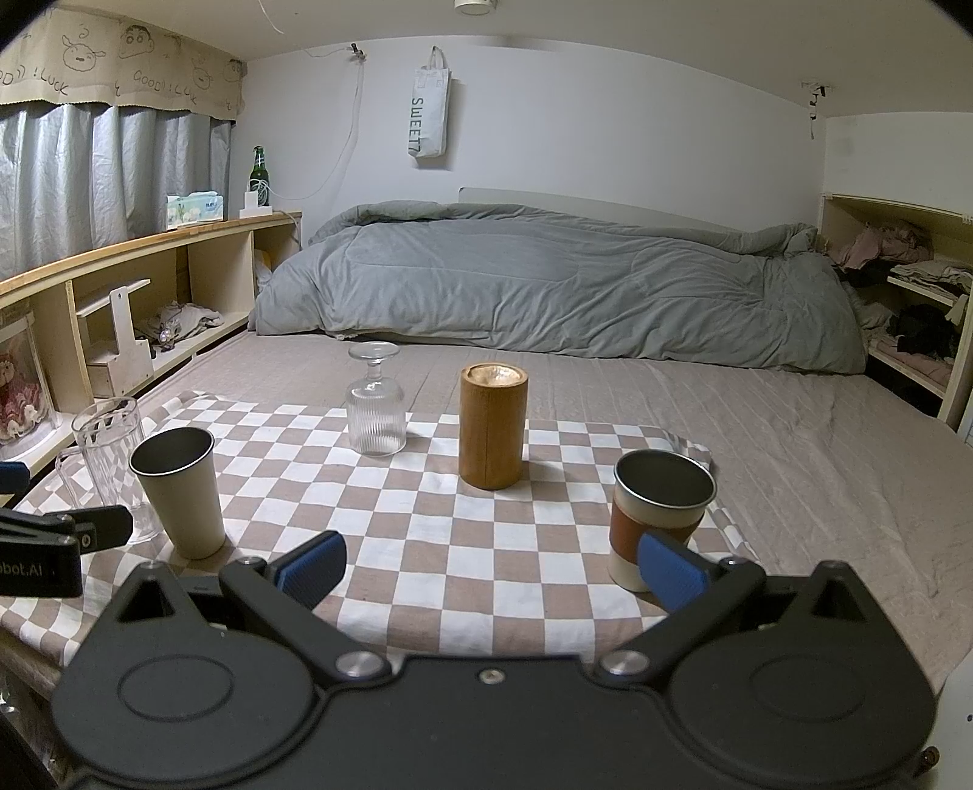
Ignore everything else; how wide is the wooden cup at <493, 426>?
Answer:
~2.6 in
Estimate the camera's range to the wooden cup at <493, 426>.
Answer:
~17.6 in
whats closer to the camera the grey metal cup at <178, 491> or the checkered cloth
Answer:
The grey metal cup
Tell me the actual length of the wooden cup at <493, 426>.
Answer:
~5.3 in
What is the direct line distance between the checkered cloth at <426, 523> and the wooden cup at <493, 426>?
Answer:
~4.5 in
